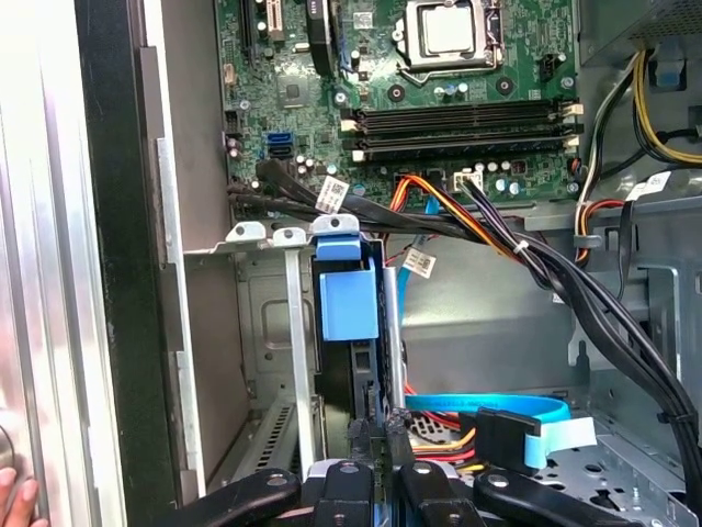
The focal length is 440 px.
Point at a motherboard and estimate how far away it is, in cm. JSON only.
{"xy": [362, 92], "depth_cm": 29.8}
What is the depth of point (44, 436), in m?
0.330
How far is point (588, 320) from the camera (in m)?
0.212
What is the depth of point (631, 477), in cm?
21.4
